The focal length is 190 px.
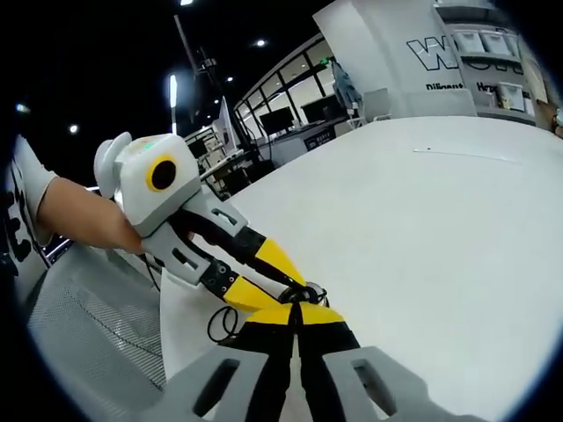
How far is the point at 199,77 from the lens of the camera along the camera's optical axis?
434mm

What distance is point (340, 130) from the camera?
2140mm

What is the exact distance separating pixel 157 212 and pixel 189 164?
1.82 inches

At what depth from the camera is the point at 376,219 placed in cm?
20.6

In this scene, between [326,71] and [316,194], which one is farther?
[326,71]

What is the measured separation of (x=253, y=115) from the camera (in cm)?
430.3

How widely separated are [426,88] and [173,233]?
267.8cm

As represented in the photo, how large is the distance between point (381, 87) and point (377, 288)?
2467 millimetres

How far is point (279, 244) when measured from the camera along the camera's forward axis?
0.806 ft

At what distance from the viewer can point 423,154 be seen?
30.5cm

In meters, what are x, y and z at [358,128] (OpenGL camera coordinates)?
(0.349, 0.446, -0.834)

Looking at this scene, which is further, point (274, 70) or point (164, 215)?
point (274, 70)

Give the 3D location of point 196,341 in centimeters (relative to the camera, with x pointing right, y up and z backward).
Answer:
(-9.8, -13.1, -14.4)

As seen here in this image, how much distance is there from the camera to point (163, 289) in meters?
0.258

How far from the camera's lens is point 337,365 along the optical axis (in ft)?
0.151

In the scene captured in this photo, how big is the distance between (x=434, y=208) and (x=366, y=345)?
170 millimetres

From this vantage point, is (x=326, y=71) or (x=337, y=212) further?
(x=326, y=71)
